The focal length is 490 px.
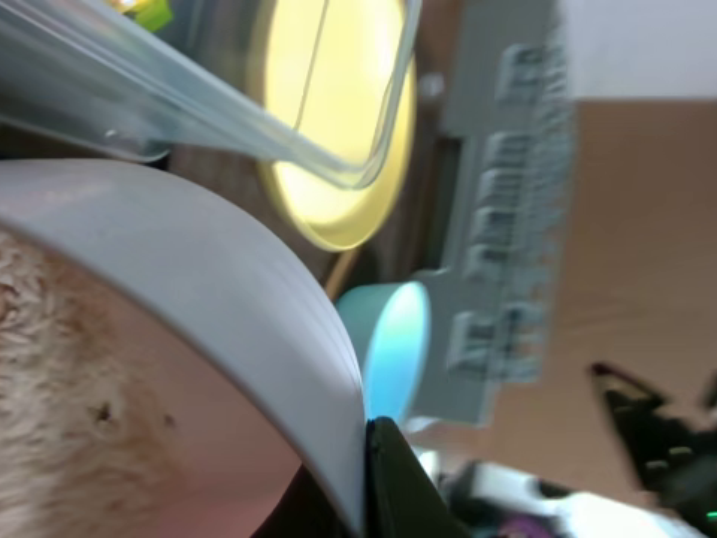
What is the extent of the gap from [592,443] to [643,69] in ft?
2.393

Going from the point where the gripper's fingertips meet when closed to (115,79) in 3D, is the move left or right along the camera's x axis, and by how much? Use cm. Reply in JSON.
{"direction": "left", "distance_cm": 8.8}

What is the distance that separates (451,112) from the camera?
524mm

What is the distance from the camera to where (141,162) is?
0.194m

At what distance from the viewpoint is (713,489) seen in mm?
404

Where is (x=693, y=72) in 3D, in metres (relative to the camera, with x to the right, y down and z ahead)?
(0.619, -0.363, 0.891)

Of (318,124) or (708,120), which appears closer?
(318,124)

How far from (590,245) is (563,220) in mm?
75

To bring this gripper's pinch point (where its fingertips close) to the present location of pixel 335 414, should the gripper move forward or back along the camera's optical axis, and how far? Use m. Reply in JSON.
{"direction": "back", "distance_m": 0.018}

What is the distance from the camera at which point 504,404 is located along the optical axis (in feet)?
3.416

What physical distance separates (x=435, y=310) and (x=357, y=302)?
16.9 centimetres

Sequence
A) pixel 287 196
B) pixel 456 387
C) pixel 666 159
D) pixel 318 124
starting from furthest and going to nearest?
pixel 666 159 > pixel 456 387 > pixel 318 124 > pixel 287 196

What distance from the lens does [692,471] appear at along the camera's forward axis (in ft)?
1.271

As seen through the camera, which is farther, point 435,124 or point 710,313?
point 710,313

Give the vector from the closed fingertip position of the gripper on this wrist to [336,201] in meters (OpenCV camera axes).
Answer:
(-0.014, -0.082, 0.248)

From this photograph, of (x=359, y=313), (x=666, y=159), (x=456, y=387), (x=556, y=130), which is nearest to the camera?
(x=359, y=313)

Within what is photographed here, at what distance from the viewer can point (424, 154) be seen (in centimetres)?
49.5

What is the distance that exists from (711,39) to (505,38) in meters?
0.517

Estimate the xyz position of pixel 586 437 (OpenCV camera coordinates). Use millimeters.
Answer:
(462, 341, 980)

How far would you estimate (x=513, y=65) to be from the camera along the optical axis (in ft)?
1.663

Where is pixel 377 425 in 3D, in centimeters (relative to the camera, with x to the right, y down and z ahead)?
(0.3, 2.8, 8.6)

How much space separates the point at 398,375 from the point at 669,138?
86.6 cm

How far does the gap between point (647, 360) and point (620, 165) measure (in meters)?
0.394

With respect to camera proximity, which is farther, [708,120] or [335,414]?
[708,120]

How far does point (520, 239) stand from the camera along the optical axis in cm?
48.6

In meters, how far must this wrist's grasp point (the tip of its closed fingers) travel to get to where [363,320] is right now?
0.241

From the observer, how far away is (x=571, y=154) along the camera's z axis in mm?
949
